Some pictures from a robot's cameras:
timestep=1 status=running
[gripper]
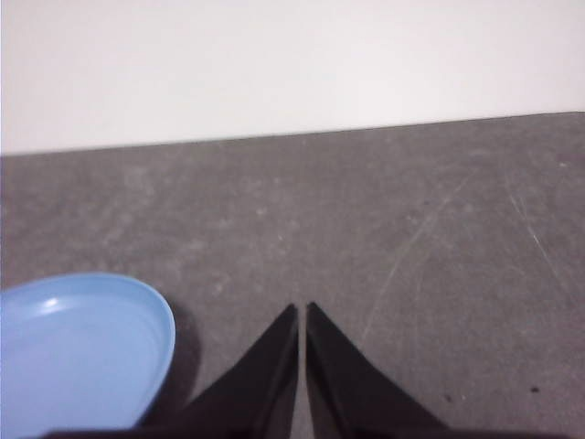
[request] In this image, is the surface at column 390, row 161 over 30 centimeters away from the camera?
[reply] Yes
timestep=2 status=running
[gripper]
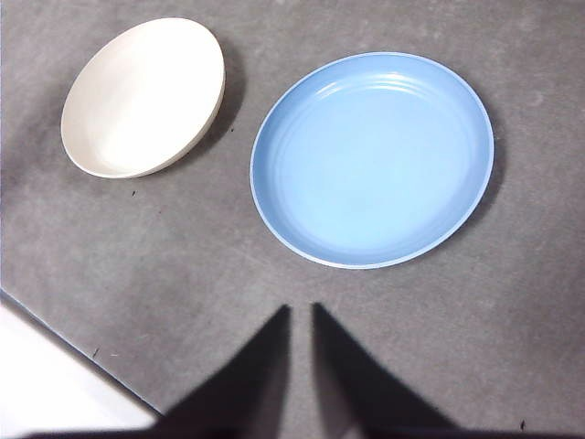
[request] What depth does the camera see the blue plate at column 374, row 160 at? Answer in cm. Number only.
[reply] 35.8
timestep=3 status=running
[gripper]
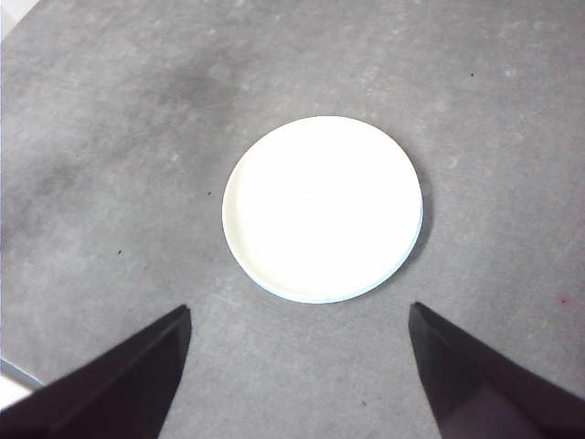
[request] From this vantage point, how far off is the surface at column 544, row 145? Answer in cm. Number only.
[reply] 42.5
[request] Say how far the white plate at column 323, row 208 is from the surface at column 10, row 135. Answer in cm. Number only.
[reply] 49.8
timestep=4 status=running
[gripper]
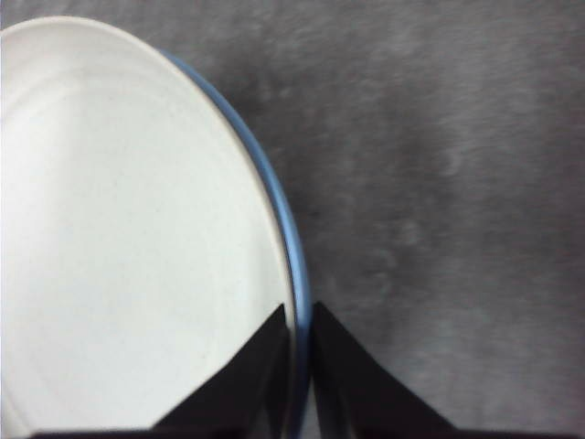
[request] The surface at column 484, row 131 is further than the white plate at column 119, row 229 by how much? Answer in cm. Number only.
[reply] 5.2
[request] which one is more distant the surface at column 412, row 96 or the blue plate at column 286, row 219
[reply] surface at column 412, row 96
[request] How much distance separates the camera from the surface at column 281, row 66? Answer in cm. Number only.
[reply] 26.8
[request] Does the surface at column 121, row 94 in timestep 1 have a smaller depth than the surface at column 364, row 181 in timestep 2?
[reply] No
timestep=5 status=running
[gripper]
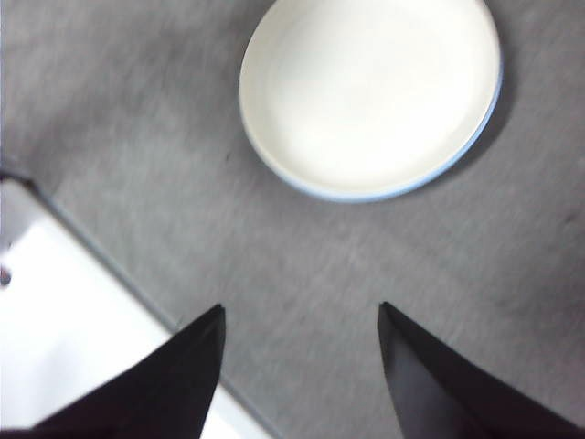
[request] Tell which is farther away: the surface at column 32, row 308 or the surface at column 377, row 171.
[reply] surface at column 32, row 308
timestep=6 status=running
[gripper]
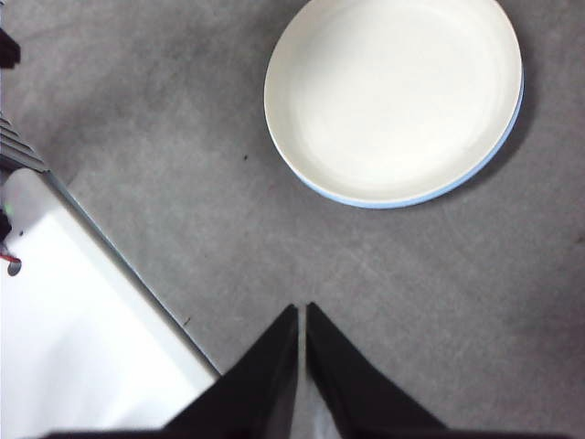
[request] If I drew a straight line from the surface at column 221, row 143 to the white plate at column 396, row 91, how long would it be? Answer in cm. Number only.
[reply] 17.1
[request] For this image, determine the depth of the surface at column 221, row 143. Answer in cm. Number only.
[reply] 40.5
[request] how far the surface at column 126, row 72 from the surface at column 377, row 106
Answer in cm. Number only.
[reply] 29.8
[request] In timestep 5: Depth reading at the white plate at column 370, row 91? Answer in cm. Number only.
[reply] 34.4
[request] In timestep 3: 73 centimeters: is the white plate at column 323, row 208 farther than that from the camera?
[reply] No
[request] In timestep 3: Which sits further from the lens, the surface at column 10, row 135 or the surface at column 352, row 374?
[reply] surface at column 10, row 135
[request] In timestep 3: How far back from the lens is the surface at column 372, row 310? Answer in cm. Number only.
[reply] 38.6
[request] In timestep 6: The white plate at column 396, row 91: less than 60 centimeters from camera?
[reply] Yes
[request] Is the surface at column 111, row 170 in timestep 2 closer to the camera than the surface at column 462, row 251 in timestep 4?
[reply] No
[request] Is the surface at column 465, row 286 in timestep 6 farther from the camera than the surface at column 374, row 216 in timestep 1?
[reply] No
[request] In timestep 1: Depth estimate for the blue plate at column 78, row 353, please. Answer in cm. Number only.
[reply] 29.5
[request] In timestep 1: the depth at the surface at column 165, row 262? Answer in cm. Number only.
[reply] 39.6
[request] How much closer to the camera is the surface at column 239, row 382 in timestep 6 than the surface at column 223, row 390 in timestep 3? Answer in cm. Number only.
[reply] 30.2
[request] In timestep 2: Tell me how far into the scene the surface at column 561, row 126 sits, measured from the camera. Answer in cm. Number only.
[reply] 32.6
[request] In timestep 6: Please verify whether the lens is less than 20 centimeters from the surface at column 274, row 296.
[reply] No
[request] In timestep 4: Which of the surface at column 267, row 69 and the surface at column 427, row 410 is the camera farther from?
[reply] surface at column 267, row 69
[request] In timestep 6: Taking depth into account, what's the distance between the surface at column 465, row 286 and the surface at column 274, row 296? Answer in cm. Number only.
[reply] 14.9
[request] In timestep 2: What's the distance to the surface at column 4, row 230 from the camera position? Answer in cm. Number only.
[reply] 46.5
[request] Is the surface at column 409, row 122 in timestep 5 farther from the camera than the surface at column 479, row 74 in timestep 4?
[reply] Yes
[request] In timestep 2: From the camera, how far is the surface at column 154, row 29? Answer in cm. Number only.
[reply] 46.9
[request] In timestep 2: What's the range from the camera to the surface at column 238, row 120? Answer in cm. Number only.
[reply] 42.3
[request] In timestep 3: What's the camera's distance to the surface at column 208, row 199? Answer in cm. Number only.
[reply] 48.2
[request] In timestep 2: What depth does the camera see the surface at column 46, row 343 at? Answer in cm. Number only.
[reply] 39.2
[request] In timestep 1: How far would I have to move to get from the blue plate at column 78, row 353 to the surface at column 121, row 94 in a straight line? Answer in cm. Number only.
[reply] 48.4
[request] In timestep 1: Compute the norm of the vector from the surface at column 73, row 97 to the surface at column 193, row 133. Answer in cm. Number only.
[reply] 19.0
